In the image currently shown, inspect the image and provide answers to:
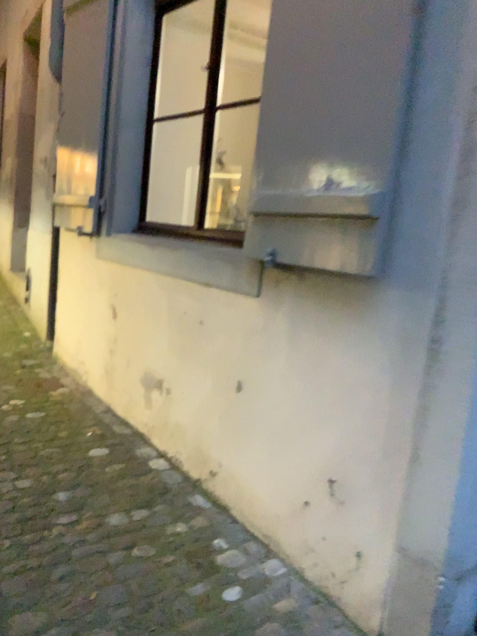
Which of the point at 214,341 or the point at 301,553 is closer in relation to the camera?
the point at 301,553

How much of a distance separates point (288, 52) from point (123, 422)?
1976 mm

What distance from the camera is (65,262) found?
357 cm

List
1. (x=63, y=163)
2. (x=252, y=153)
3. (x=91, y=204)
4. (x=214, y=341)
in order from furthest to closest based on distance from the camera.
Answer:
(x=63, y=163) > (x=91, y=204) > (x=214, y=341) > (x=252, y=153)

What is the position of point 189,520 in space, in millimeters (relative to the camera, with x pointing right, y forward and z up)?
(-191, 2123, -796)

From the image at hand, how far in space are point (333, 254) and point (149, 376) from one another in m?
1.40

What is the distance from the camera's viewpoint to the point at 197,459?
2.40m

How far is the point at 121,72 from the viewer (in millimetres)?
2969

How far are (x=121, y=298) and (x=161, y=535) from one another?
1.35m

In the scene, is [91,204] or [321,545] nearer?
[321,545]

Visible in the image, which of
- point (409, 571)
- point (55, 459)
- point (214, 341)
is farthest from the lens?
point (55, 459)

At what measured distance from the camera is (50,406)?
2.99 meters

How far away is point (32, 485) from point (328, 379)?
1.34 m

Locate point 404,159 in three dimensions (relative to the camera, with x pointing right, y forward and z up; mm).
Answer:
(471, 1520, 451)

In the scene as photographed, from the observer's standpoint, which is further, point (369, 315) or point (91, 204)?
point (91, 204)

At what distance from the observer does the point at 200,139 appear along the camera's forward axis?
9.42ft

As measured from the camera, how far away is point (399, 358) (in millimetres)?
1569

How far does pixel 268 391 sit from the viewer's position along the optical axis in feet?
6.62

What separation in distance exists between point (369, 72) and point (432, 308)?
693 millimetres

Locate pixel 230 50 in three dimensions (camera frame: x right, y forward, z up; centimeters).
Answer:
(-6, 390, 196)

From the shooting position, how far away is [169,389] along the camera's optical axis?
8.42ft

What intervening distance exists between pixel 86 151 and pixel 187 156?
60 cm

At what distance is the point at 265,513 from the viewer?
204cm
